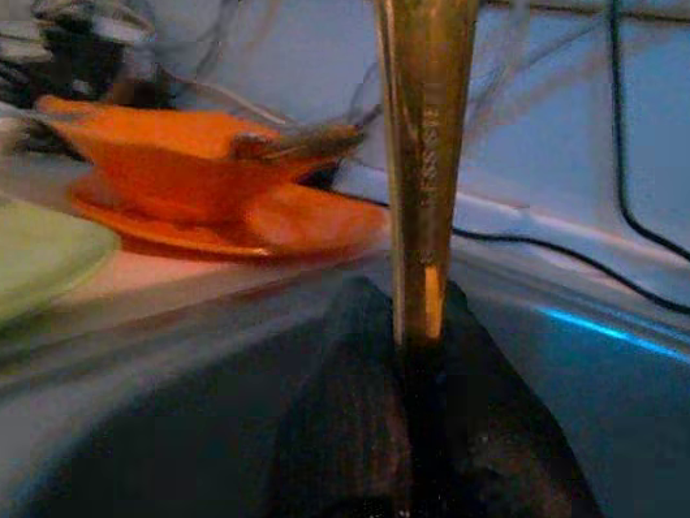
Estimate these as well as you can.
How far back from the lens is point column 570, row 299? ~36.6 cm
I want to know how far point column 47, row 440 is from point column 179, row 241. ~16.1 cm
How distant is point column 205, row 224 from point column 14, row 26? ~43.8 cm
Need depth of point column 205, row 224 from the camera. ~36.8 cm
